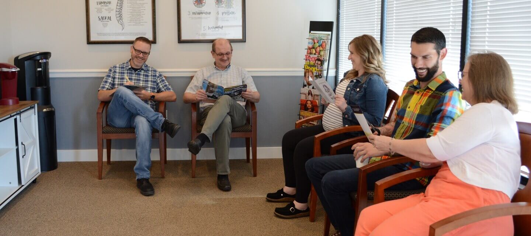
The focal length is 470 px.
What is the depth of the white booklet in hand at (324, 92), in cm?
290.6
